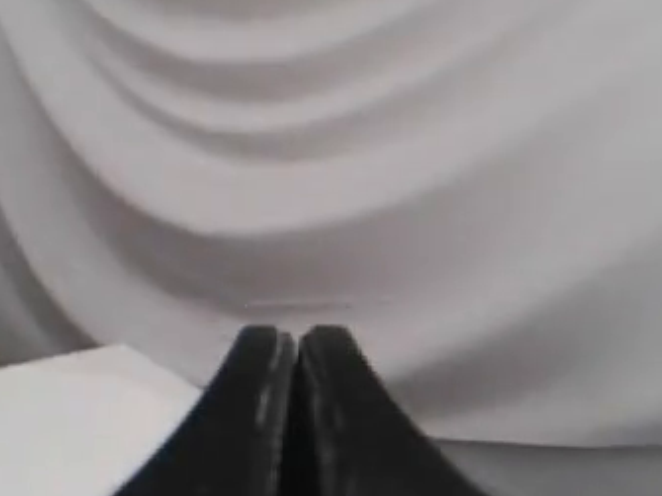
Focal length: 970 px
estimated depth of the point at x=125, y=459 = 94.7 cm.
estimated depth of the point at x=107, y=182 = 161.5 cm.
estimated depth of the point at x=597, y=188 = 117.9 cm.
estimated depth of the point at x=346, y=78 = 132.5 cm.
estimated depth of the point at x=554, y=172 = 120.5 cm.
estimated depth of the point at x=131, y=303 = 166.5 cm.
